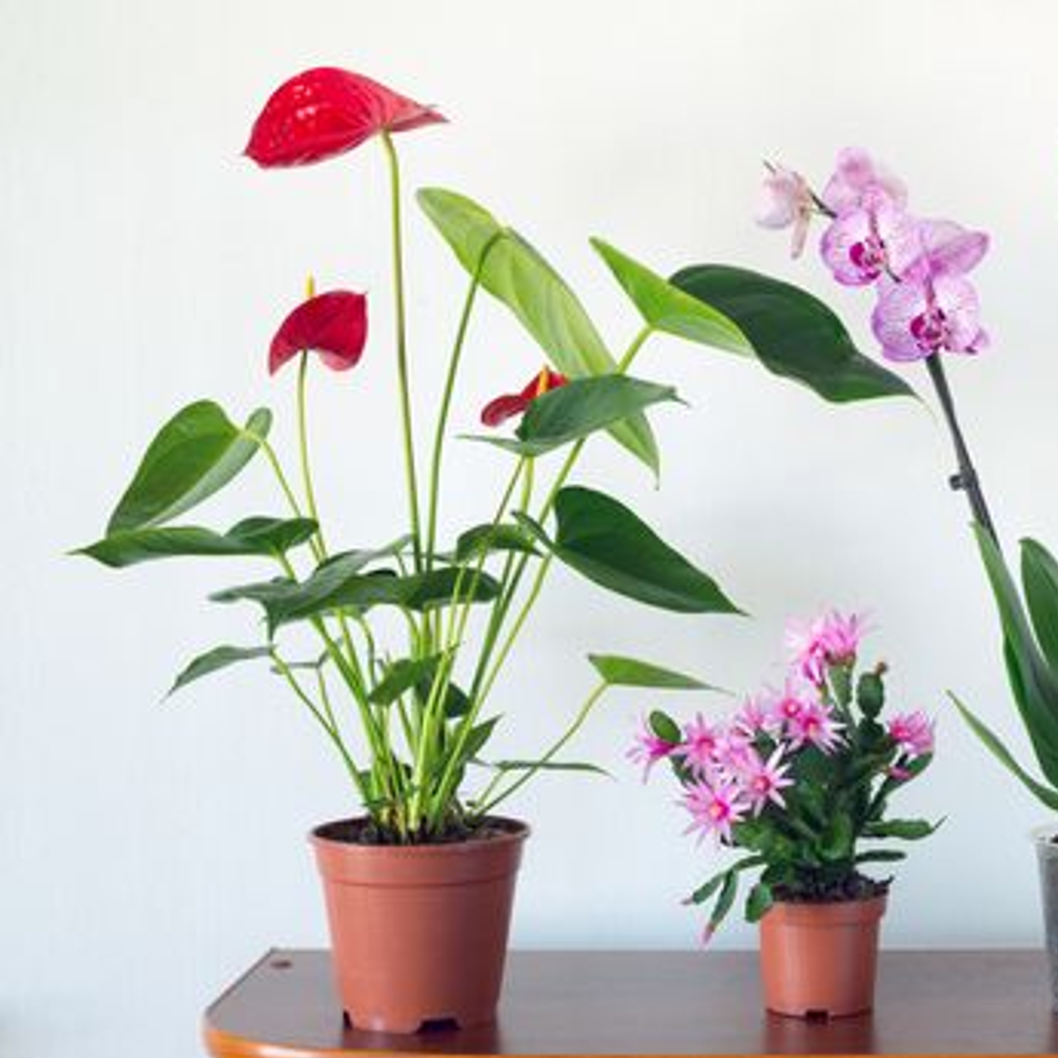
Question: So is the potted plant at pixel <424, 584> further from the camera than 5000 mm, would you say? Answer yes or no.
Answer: no

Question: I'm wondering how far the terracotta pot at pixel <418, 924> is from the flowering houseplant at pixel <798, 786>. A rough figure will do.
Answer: 28 cm

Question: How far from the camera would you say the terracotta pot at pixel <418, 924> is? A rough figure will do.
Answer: 208 cm

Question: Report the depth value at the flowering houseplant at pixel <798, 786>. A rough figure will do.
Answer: 213 cm

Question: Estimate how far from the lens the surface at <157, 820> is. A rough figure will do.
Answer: 244 cm

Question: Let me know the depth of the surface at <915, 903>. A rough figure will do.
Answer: 243 cm

